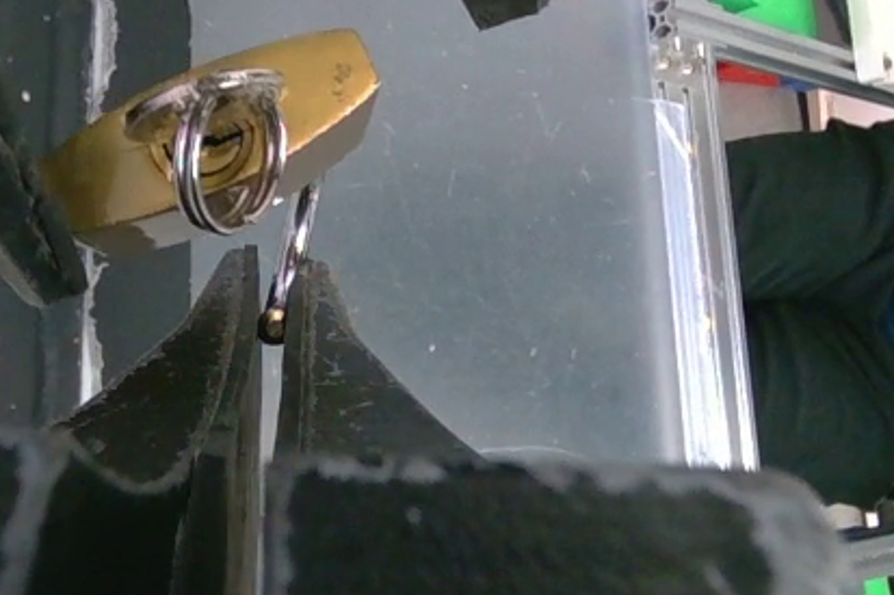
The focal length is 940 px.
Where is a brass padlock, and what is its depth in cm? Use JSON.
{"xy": [247, 122], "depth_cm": 9.4}
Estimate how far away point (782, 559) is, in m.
0.03
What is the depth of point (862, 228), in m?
0.87
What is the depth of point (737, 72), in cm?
94.7
